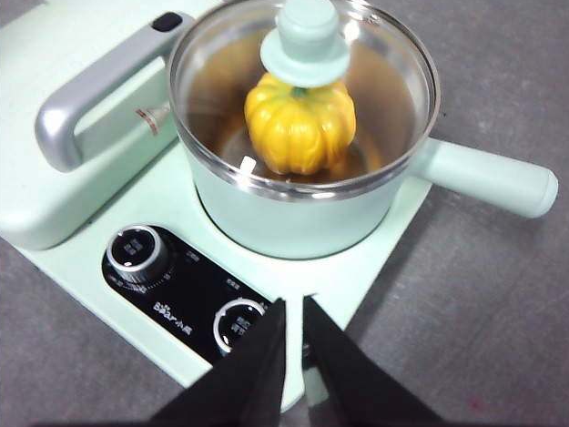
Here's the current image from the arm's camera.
The point at [524, 25] farther than the steamer seen at [305, 196] by? I need it in centimetres. Use a full sentence.
Relative to the steamer seen at [305, 196], the point at [524, 25] is further back by 27.8 centimeters.
If I drew a straight line from the steamer seen at [305, 196] to the point at [343, 338], how long would it be? I need it in centimetres. Use a full sentence.
The point at [343, 338] lies at a distance from the steamer seen at [305, 196] of about 12.2 centimeters.
Tell me whether the pumpkin seen at [299, 128] is closer to the camera than the point at [1, 35]. (Y/N)
Y
From the camera's point of view, is the point at [515, 330] or the point at [343, 338] farther away? Use a full sentence.
As for the point at [343, 338] and the point at [515, 330], the farther away is the point at [515, 330].
Is the separation between the point at [51, 220] and the camera under 21 centimeters? (Y/N)
N
